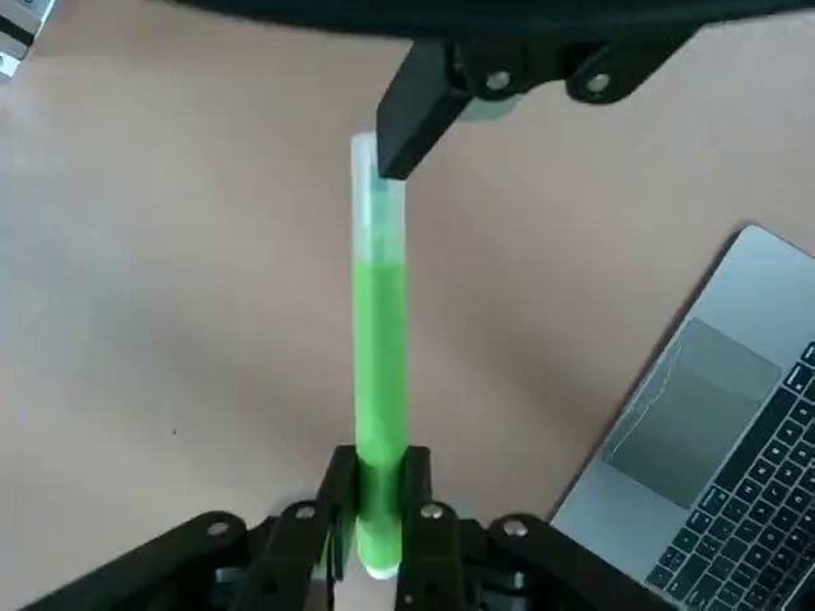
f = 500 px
length of the green pen (inches): 4.5
the green pen breadth (inches): 0.5
farthest of the laptop at (692, 497) and the green pen: laptop
